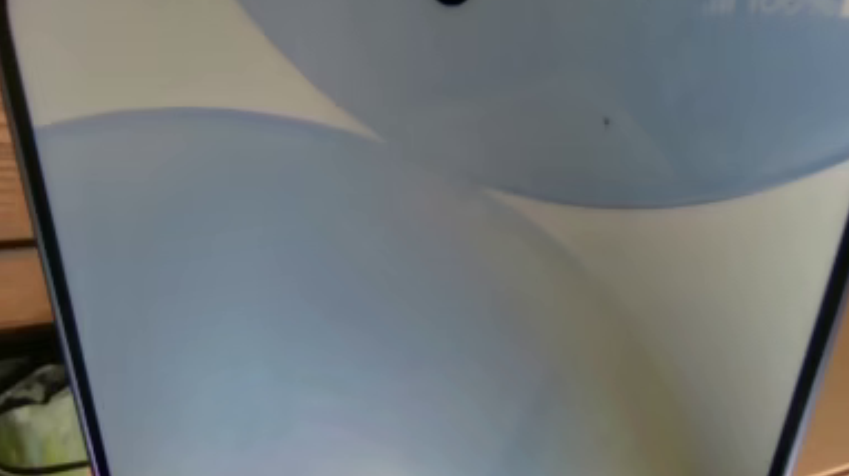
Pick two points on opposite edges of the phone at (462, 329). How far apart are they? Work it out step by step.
Actual span ~ 7.5 cm
Edge pixels: (61, 329), (834, 329)
Span in the image = 834 - 61 = 773 px
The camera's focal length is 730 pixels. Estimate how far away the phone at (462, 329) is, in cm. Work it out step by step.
Distance = focal length * actual span / span in the image = 730 * 7.5 / 773 = 7.1 cm
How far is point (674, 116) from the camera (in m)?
0.061
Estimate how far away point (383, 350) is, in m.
0.071
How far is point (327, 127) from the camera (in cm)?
6.2
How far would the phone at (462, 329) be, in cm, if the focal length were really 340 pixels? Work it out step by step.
Distance = focal length * actual span / span in the image = 340 * 7.5 / 773 = 3.3 cm
